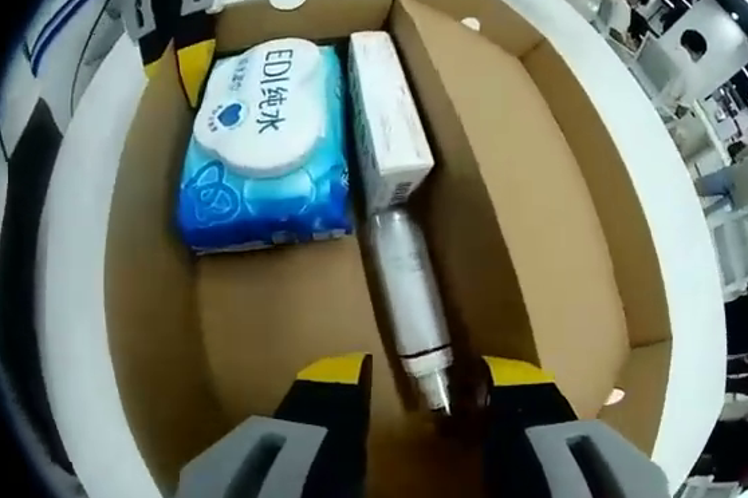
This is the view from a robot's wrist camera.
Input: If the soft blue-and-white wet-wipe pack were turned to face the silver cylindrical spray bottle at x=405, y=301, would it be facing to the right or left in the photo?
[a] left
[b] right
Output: b
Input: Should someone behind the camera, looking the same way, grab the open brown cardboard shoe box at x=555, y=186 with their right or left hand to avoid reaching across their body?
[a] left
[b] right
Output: b
